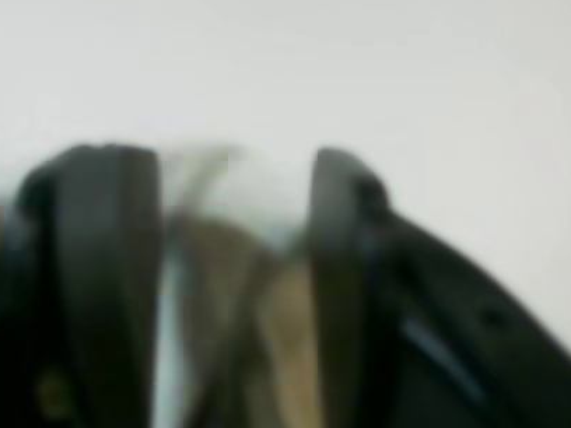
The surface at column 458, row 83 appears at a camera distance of 17.5 centimetres.
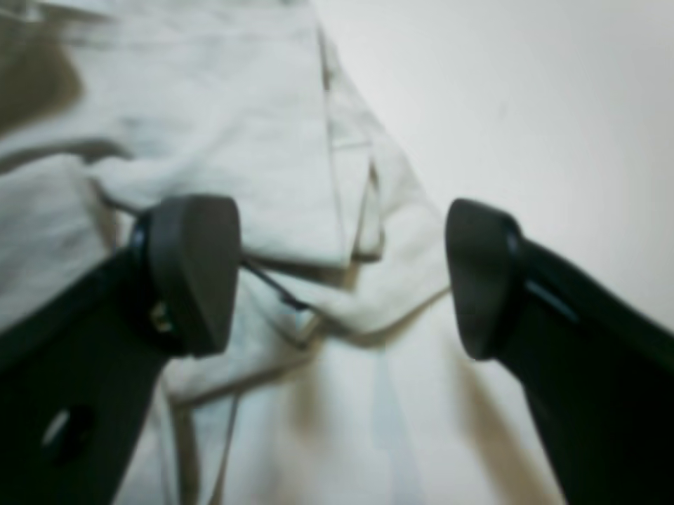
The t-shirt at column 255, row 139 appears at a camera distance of 18.4 centimetres.
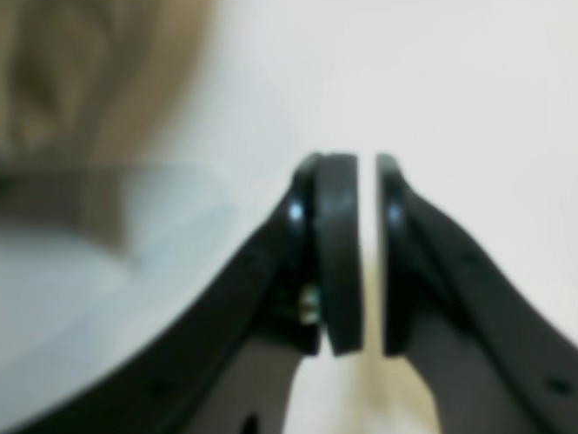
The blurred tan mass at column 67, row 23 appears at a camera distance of 13.0 centimetres.
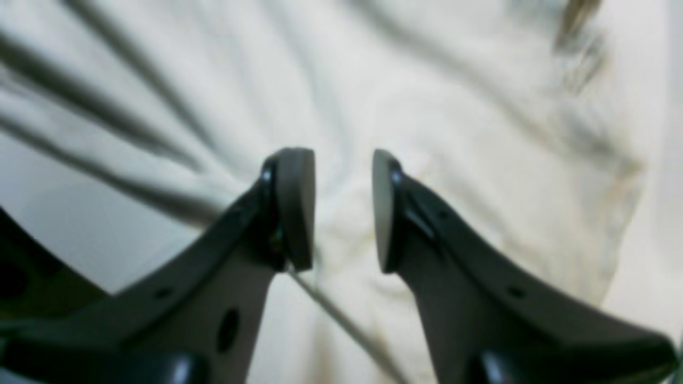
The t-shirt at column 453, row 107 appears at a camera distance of 21.3 centimetres.
